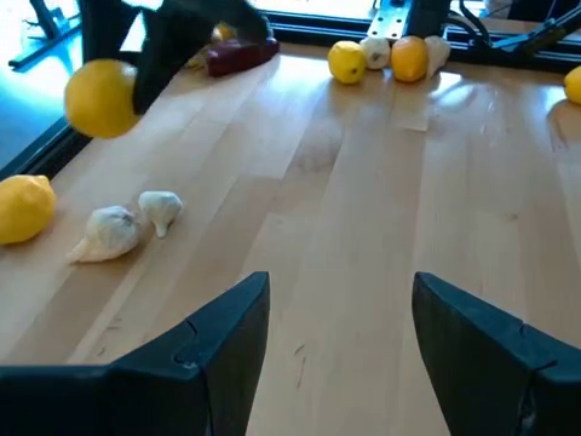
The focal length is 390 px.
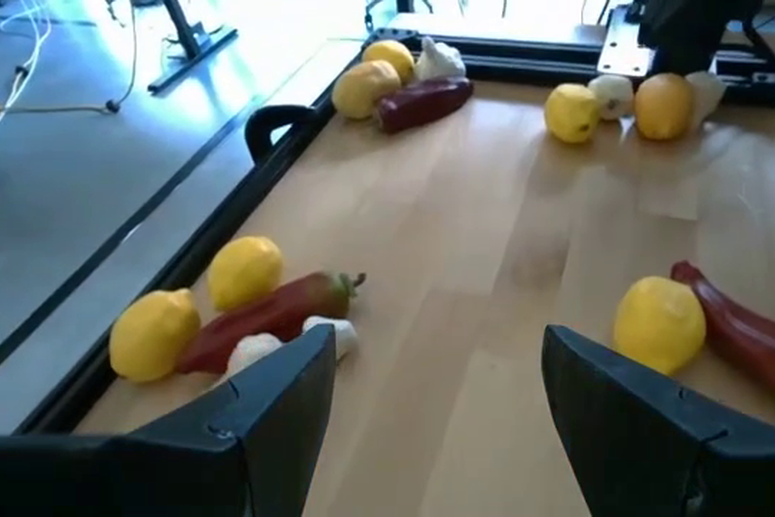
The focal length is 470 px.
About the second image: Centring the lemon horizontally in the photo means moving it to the left.
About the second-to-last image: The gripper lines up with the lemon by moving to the left.
